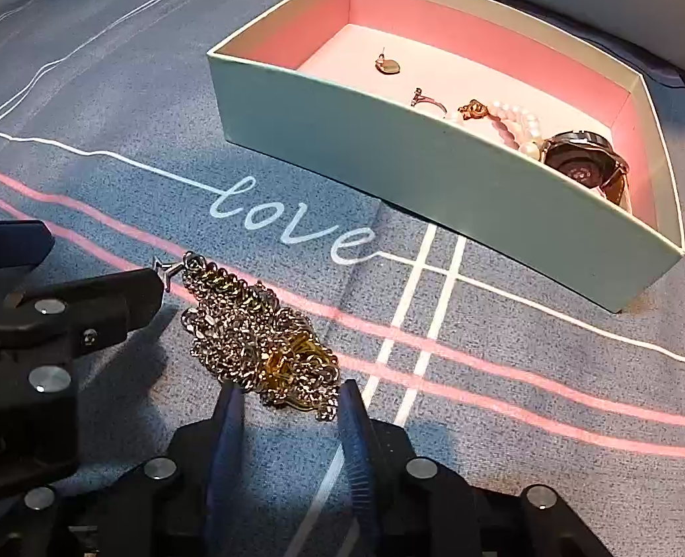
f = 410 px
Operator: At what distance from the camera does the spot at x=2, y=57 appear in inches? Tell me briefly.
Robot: The camera is 10.2 in from the spot at x=2, y=57.
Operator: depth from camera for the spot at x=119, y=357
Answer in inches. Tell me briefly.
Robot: 4.7 in or so.
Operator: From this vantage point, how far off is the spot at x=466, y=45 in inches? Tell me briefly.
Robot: About 8.8 in.
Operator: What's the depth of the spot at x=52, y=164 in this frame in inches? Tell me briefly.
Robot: I'd say 6.5 in.
